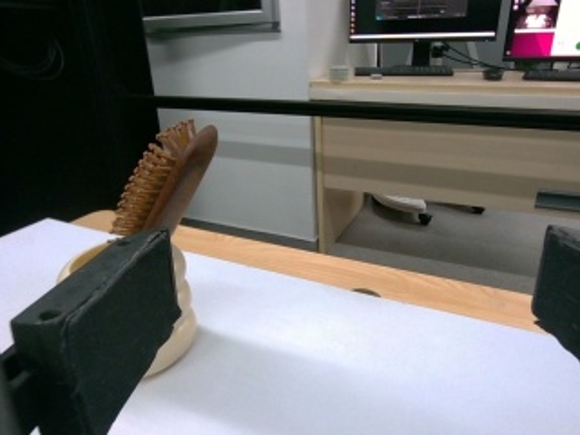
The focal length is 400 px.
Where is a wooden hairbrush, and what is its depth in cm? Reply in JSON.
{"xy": [164, 180], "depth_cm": 27.4}
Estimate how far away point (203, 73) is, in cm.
157.0
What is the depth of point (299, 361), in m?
0.35
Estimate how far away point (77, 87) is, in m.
1.47
